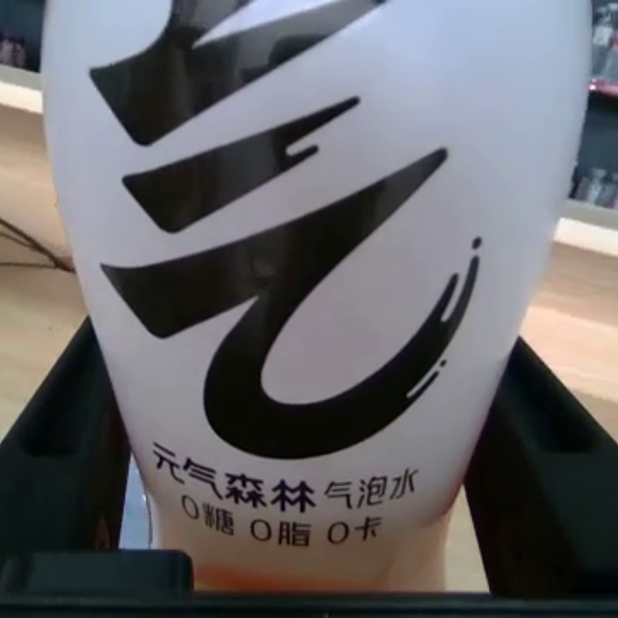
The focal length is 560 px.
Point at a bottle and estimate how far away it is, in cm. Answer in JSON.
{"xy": [304, 418], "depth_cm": 6.9}
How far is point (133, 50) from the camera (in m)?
0.054
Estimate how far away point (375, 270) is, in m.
0.060
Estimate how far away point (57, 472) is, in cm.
7.5
